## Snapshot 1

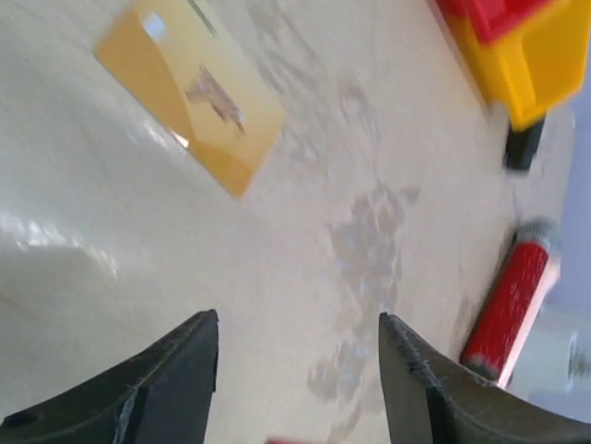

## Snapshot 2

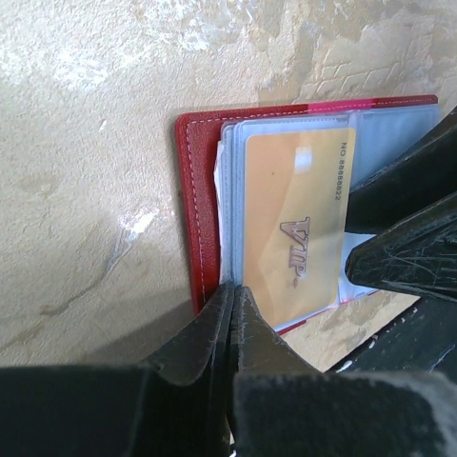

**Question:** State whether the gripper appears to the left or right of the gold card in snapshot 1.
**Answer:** Right

